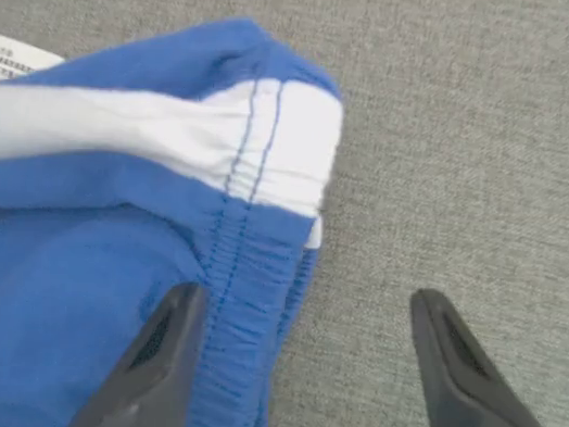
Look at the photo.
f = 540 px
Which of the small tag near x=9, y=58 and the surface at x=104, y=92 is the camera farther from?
the small tag near x=9, y=58
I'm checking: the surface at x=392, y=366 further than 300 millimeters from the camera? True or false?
false
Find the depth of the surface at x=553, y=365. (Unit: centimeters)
12.7 centimeters
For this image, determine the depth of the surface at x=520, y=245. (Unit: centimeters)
13.2 centimeters
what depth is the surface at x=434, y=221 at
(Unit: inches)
5.4 inches
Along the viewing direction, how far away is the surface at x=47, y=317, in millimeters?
106 millimeters
